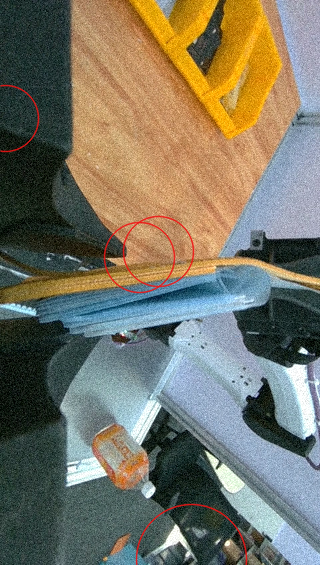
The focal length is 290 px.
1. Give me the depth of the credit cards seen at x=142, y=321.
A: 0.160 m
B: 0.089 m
B: 0.089 m
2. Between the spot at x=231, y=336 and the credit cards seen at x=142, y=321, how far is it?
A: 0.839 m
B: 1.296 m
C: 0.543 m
A: 0.839 m
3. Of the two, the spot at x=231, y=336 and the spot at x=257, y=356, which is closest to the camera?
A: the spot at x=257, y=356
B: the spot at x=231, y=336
A: the spot at x=257, y=356
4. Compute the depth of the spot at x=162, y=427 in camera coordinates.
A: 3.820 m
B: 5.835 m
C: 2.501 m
C: 2.501 m
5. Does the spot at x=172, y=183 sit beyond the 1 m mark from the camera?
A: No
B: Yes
A: No
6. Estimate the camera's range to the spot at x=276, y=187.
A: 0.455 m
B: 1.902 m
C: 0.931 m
C: 0.931 m
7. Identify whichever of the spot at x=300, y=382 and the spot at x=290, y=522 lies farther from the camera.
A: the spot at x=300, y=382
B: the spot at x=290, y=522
B: the spot at x=290, y=522
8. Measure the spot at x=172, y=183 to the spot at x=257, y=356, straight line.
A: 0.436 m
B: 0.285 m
A: 0.436 m
